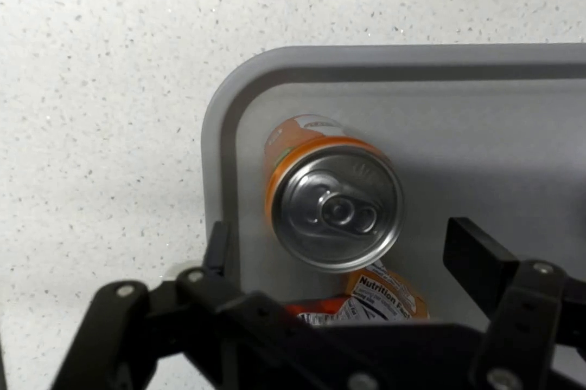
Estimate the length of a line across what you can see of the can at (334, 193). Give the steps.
True size ≈ 5.4 cm
Endpoints: (265, 195), (402, 192)
Size in the image = sqrt((402 - 265)^2 + (195 - 192)^2) = 137 px
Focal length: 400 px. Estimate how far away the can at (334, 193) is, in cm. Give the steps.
Distance = focal length * true size / size in the image = 400 * 5.4 / 137 = 15.8 cm
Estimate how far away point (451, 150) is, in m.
0.257
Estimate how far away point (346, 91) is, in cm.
24.6
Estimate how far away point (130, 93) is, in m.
0.245
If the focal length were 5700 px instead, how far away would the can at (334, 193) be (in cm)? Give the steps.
Distance = focal length * true size / size in the image = 5700 * 5.4 / 137 = 224.7 cm
